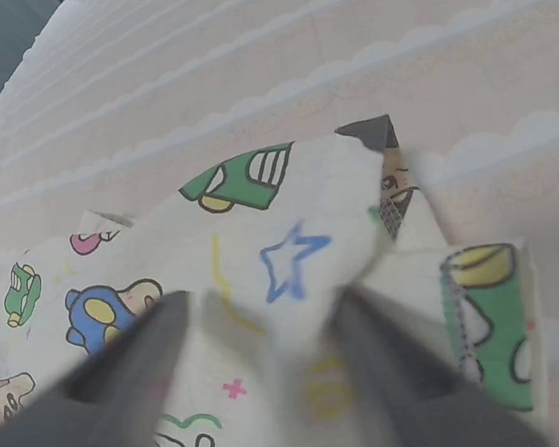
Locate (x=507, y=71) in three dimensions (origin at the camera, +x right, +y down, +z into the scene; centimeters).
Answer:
(11.0, -6.3, 12.3)

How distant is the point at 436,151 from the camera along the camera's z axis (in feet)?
0.424

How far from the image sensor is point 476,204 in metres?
0.117

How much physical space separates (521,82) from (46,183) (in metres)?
0.380

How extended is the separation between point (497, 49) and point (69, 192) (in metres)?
0.319

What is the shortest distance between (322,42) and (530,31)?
0.121 meters

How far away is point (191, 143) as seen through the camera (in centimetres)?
19.8

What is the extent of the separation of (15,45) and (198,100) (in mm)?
2045

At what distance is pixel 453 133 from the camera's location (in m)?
0.128

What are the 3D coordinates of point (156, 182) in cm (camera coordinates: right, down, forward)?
(-8.0, -2.4, 19.9)

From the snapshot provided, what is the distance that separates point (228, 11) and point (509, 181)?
0.867 ft

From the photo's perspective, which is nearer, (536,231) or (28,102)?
(536,231)

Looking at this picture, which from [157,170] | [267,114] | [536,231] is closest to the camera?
[536,231]

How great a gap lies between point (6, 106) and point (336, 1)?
2.454 feet

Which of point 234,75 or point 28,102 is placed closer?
point 234,75

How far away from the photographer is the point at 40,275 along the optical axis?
0.177m

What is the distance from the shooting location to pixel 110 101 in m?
0.279

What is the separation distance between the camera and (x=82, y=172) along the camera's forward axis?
0.248 metres

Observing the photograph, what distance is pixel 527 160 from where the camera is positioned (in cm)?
11.1

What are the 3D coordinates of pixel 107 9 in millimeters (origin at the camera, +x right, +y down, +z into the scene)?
(-334, -397, 470)

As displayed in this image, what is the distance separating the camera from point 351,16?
178 millimetres

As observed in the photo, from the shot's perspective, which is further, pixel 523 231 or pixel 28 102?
pixel 28 102

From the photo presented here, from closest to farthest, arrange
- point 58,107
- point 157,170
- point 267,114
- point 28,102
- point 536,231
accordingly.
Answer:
point 536,231
point 267,114
point 157,170
point 58,107
point 28,102
